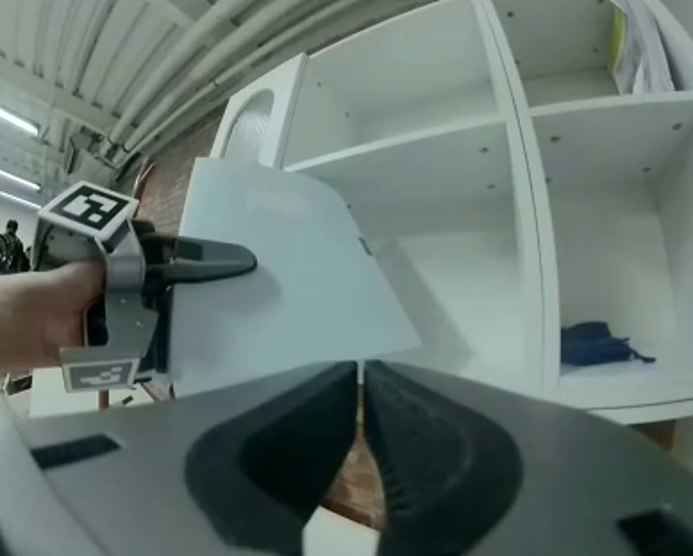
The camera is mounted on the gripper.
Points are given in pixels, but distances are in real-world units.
distance the spot at pixel <538, 192> to the spot at pixel <259, 8>: 1.81 metres
the spot at pixel <113, 154> distance from viewpoint: 2.14 metres
the spot at pixel <390, 190> observed depth: 0.49 metres
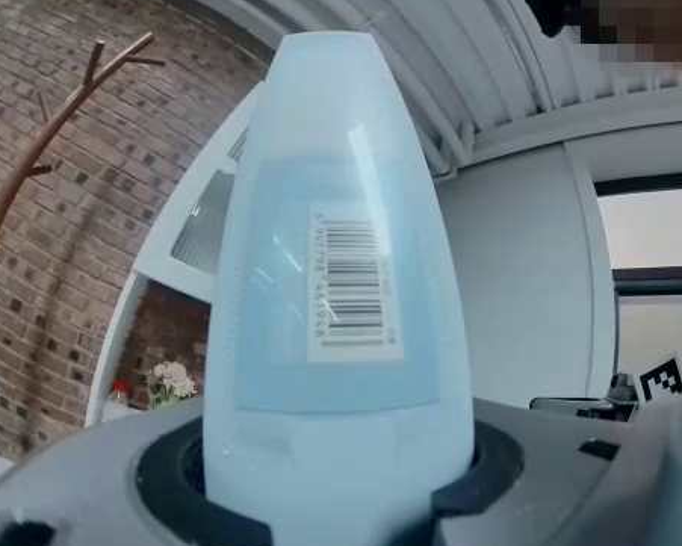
distance the spot at pixel <253, 256> to the spot at pixel <477, 227>: 1.63 metres
the spot at pixel <534, 300> distance from viewpoint: 1.00 metres
the spot at pixel <514, 97> observed depth: 1.07 metres
